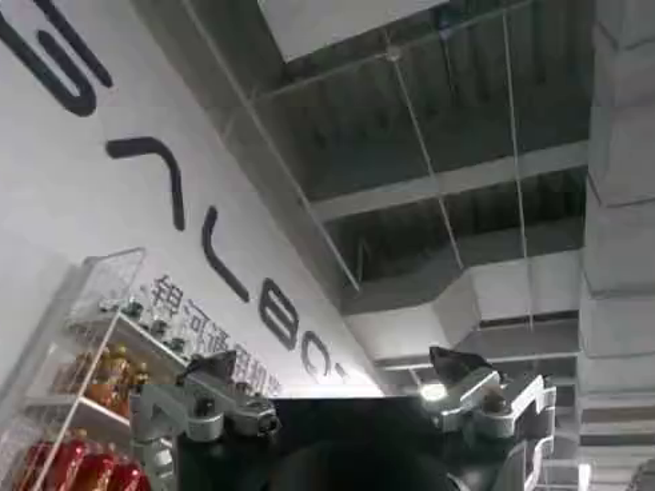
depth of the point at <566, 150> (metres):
1.94
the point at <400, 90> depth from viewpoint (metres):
2.04
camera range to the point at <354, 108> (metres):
2.14
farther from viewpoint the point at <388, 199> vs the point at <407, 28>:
point at <388, 199>
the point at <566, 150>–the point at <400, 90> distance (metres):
0.77
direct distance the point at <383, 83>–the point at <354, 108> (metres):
0.19
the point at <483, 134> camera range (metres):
2.07
